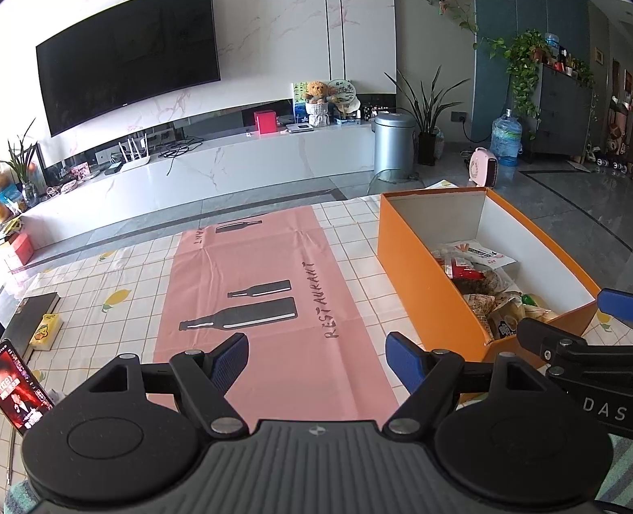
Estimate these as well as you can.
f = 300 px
the pink cloth at (x=271, y=278) to the checked tablecloth at (x=122, y=278) dist: 31 cm
estimated depth of the spot at pixel (x=391, y=25): 155 cm
lens-to-checked tablecloth at (x=122, y=278) distance: 50 cm
camera-to-pink cloth at (x=271, y=278) distance: 47 cm
closer one (the spot at pixel (x=224, y=321), the spot at pixel (x=338, y=75)): the spot at pixel (x=224, y=321)
the spot at pixel (x=112, y=260) z distance from camera: 55 cm
straight-line distance the spot at pixel (x=112, y=260) to the spot at pixel (x=345, y=163): 155 cm
